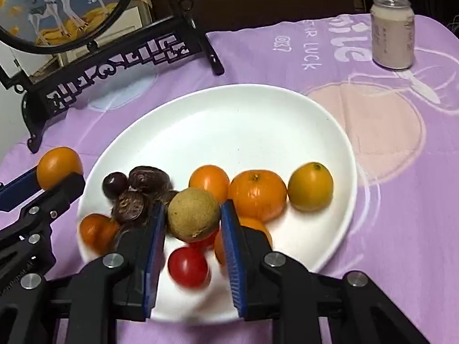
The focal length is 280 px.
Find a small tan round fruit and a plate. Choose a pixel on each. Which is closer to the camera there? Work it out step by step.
Small tan round fruit: pixel (194, 210), depth ≈ 12.1 cm
Plate: pixel (236, 128), depth ≈ 30.2 cm
Comparison: 12.1 < 30.2
Closer: small tan round fruit
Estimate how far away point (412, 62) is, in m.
0.280
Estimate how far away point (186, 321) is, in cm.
14.4
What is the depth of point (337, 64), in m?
0.342
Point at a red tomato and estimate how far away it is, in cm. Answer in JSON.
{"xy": [189, 271], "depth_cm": 17.5}
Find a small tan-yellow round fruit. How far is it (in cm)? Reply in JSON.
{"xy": [310, 189], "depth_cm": 18.3}
